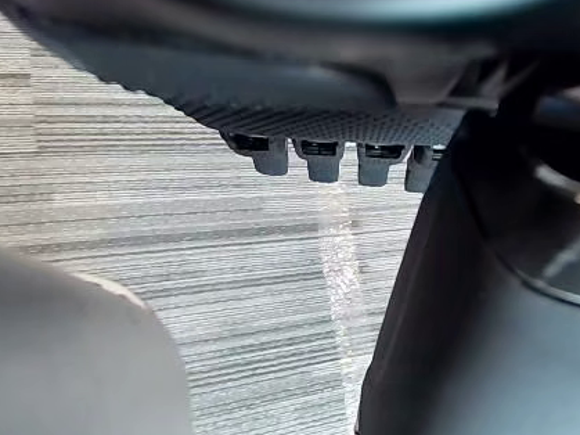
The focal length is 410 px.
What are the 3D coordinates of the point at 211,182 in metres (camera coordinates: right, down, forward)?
(-0.098, -0.045, 0.545)

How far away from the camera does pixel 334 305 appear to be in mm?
546

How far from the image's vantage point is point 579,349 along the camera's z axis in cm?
3.7

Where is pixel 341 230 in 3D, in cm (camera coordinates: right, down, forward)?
(7.0, 1.7, 56.2)

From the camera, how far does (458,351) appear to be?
0.142ft

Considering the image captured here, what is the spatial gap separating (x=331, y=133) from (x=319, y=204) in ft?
1.619

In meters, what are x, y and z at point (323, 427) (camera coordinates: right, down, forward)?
(0.042, 0.272, 0.524)

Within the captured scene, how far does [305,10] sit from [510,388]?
0.148 feet

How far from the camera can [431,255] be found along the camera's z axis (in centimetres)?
4.8

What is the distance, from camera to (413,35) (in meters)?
0.042

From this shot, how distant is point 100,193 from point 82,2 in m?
0.515

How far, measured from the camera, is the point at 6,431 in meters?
0.168

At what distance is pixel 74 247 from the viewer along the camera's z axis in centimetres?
51.2

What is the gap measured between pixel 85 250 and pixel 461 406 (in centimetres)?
53.2

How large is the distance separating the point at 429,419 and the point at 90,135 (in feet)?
1.835

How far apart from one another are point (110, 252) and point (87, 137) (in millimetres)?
138

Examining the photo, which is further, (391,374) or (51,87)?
(51,87)

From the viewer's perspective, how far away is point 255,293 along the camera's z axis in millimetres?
533

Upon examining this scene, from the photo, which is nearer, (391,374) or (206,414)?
(391,374)

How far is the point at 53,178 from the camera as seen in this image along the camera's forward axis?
520mm

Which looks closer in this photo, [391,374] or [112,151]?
[391,374]
